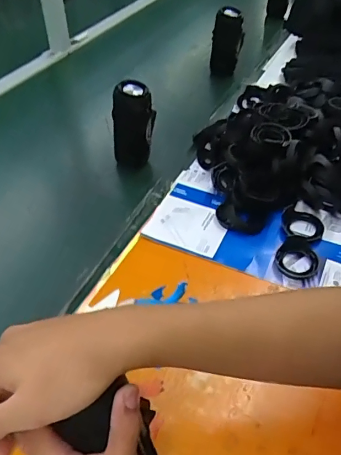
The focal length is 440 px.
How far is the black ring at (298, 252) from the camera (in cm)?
62.6
